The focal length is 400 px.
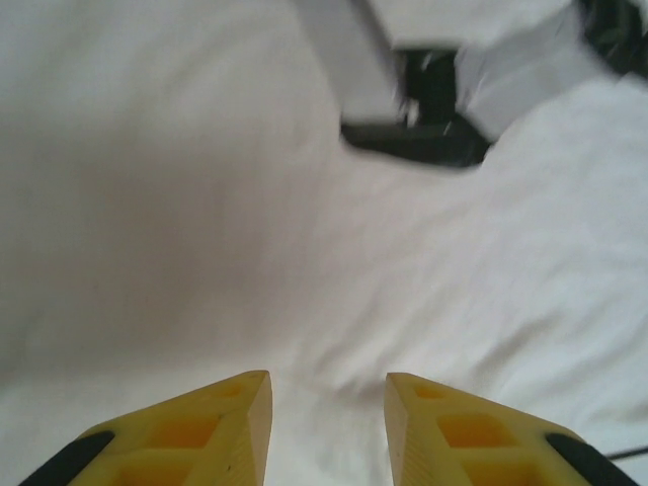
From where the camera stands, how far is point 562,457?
0.058 metres

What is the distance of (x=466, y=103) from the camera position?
19.3cm

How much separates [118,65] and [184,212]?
0.061 meters

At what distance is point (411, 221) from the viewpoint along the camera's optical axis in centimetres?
18.0

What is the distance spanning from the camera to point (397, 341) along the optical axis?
174mm

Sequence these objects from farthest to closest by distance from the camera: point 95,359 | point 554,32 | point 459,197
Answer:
point 554,32 > point 459,197 > point 95,359

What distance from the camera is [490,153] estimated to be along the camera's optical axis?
0.638 ft

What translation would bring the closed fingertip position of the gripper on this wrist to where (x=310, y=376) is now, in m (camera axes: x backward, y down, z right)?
(-0.068, 0.019, -0.006)

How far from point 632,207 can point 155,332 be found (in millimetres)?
248

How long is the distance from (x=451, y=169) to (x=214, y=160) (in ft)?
0.352

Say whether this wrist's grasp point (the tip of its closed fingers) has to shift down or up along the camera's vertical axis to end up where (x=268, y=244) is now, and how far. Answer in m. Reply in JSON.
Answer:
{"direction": "up", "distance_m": 0.035}

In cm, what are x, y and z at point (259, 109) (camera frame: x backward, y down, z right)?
(-16.5, -5.6, -2.6)

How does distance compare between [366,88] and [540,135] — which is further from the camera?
[540,135]

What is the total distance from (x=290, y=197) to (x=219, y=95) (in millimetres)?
50

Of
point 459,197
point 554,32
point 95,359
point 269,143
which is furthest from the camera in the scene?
point 554,32

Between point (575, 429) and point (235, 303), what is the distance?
0.584ft

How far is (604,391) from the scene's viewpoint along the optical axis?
0.203m

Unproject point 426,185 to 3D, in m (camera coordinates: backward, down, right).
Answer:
(-0.183, -0.027, 0.048)

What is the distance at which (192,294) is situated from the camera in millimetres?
152

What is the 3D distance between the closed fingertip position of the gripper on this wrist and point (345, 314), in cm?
7.5

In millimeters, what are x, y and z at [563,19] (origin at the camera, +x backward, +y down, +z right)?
(-216, -123, 131)

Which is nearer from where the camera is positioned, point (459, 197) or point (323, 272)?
point (323, 272)

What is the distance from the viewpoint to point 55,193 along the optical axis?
14.2 centimetres

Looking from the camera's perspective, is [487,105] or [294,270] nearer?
[294,270]

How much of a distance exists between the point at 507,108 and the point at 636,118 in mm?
88

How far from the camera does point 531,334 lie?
19.3 centimetres

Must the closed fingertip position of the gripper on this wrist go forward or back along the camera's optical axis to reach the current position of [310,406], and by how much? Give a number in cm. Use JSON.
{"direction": "forward", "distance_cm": 6.7}
